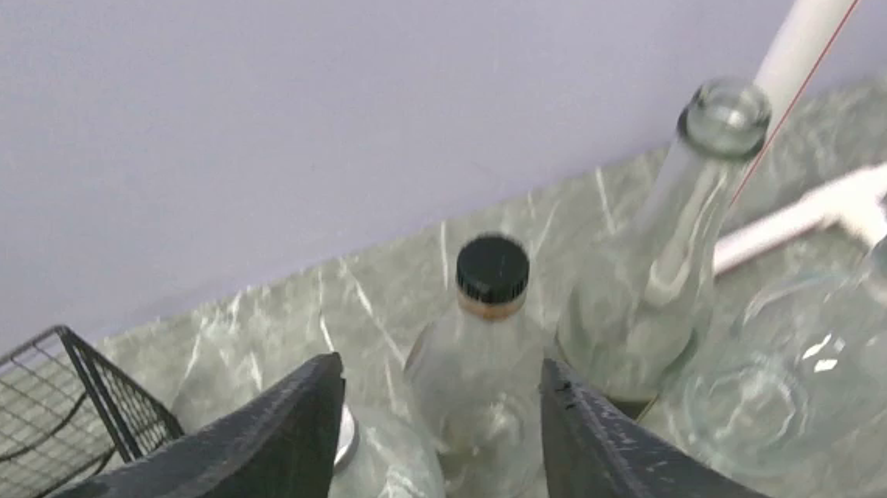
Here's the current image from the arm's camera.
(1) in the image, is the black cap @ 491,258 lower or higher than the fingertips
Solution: Higher
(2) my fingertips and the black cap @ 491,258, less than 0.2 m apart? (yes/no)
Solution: Yes
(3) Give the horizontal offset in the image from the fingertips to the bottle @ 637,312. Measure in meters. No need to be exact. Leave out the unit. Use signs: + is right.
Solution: 0.09
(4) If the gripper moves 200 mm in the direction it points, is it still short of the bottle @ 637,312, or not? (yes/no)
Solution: No
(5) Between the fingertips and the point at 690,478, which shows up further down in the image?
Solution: The point at 690,478
